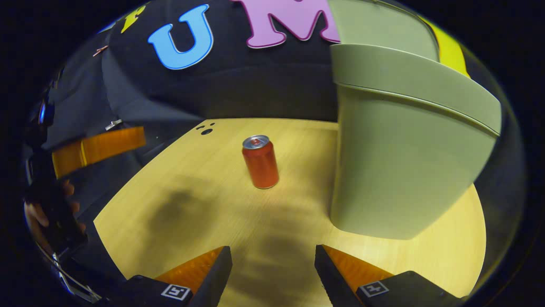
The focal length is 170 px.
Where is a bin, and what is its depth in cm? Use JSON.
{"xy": [402, 157], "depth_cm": 11.8}
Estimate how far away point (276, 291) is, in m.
0.198
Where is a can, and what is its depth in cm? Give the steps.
Position in the image: (260, 161)
Edge pixels: (245, 165), (275, 159)
Size in the image = √((275 - 245)² + (165 - 159)²) = 31 px
True size ≈ 5.9 cm
Distance from the camera = focal length · true size / size in the image = 170 · 5.9 / 31 = 32.4 cm
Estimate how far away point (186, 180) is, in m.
0.445
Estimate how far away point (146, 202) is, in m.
0.402
